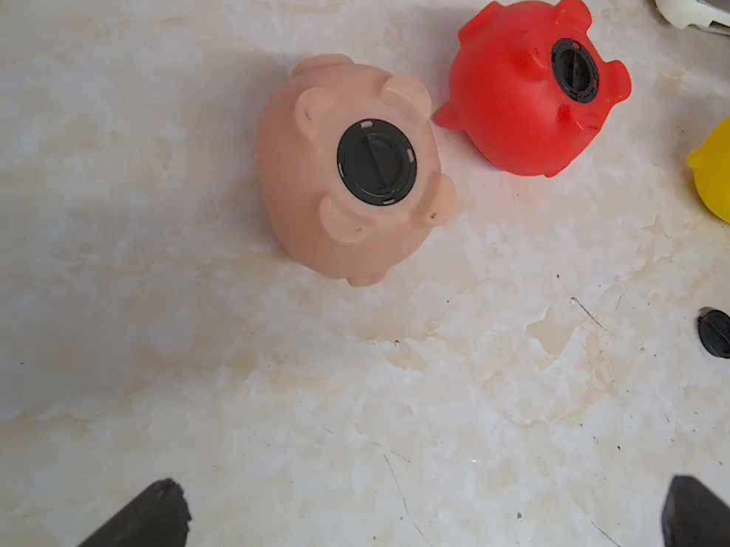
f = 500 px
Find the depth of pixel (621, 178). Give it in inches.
16.2 in
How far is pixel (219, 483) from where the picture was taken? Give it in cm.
28.5 cm
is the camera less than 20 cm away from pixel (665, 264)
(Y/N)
N
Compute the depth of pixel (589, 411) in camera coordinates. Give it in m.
0.342 m
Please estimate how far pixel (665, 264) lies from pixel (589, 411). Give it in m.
0.146 m
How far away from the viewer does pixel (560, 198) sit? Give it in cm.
38.9 cm
